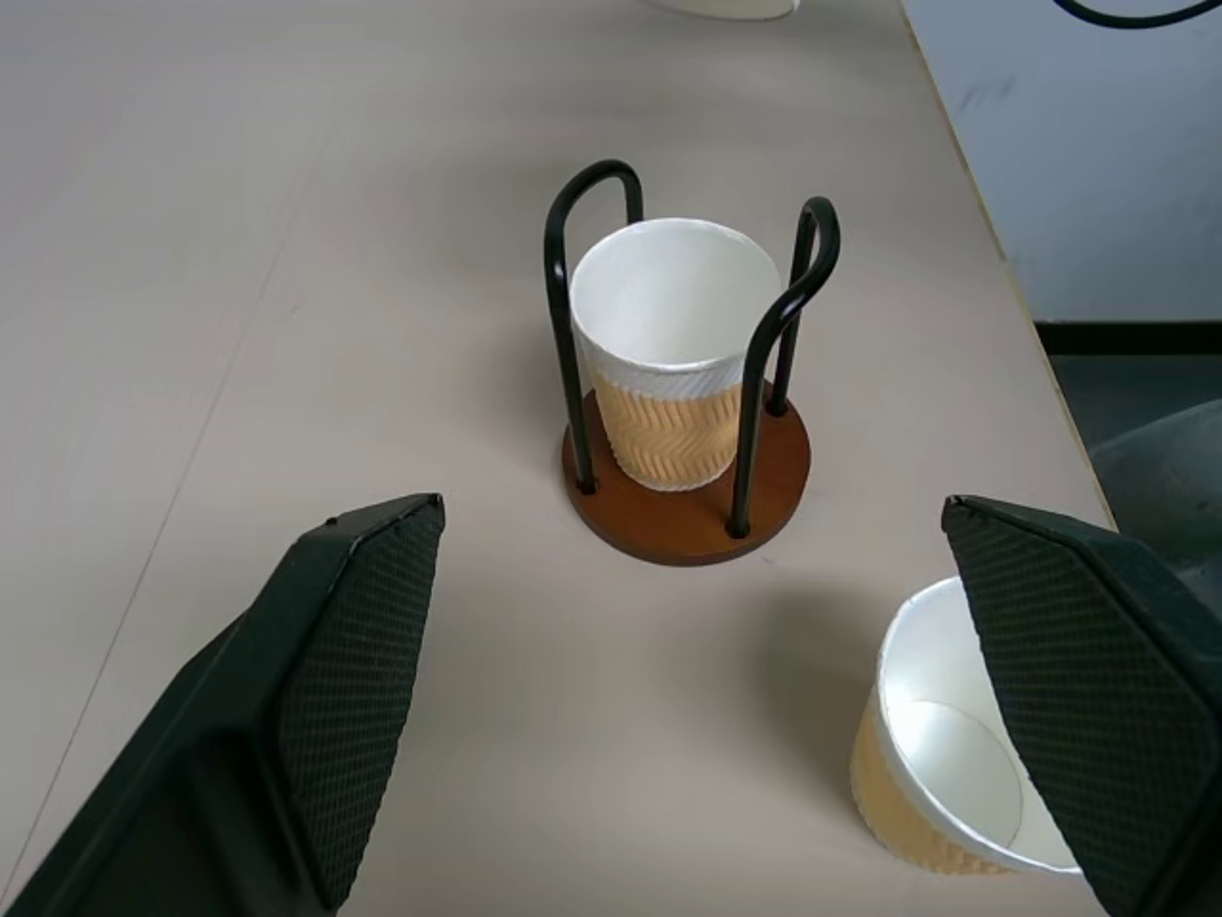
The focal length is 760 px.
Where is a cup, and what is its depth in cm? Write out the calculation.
Location: (673, 295)
Endpoints: (623, 470), (696, 221)
Apparent span = √((696 − 623)² + (470 − 221)²) = 259 px
Real span ≈ 10.4 cm
Distance = focal length × real span ÷ apparent span = 760 × 10.4 ÷ 259 = 30.5 cm
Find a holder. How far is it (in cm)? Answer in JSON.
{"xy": [680, 530], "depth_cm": 31.3}
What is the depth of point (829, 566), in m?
0.311
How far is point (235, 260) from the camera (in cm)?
44.1
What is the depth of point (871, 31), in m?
0.537
